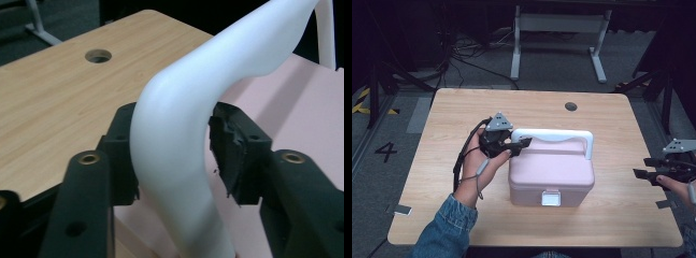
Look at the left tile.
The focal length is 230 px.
Give me the depth of pixel (64, 143). Answer in centimetres. Reply in plain English. From where the picture was taken, pixel (64, 143) is about 29.8 cm away.
Camera-to-handle at (181, 107) range (centimetres)? Reply in plain English. Seen from the camera, the handle at (181, 107) lies at a depth of 7.4 cm.
Please give distance of the handle at (181, 107) from pixel (64, 143). Answer in centimetres. Reply in plain English. Between the handle at (181, 107) and pixel (64, 143), the distance is 26.8 cm.
How far off is pixel (236, 147) from pixel (128, 168) (centimetres)? Reply in plain English. The 3D distance between pixel (128, 168) and pixel (236, 147) comes to 4.0 cm.
